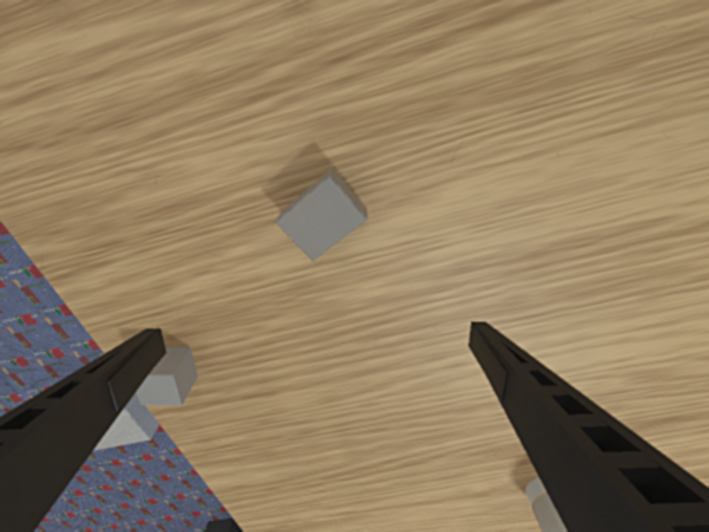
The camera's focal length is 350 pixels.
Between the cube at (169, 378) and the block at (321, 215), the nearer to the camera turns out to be the block.
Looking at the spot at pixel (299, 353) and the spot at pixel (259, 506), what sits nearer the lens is the spot at pixel (299, 353).
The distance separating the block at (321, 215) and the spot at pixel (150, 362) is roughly 125 millimeters.
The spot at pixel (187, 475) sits 1916 millimeters from the camera.
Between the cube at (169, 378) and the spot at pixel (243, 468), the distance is 161 millimeters.
